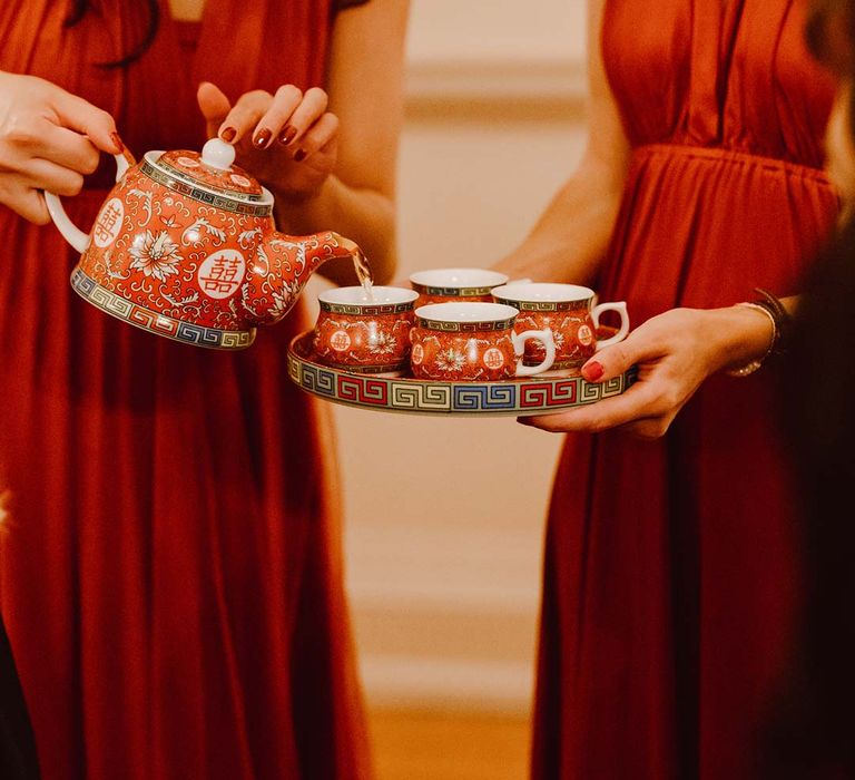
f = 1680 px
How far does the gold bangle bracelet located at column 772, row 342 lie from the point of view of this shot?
Its depth is about 1.23 meters.
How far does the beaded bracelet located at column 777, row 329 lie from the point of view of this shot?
Its depth is about 1.22 meters.
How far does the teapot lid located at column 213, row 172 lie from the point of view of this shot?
Its depth is about 1.18 meters.
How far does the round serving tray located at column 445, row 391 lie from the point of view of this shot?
Its depth is about 1.14 meters.
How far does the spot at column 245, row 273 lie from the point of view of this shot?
Its depth is about 1.19 meters.
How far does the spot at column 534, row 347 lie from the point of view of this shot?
Its depth is about 1.20 meters.
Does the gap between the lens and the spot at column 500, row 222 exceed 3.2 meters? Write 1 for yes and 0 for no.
0
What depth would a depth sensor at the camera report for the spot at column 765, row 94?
Close to 1.22 meters.
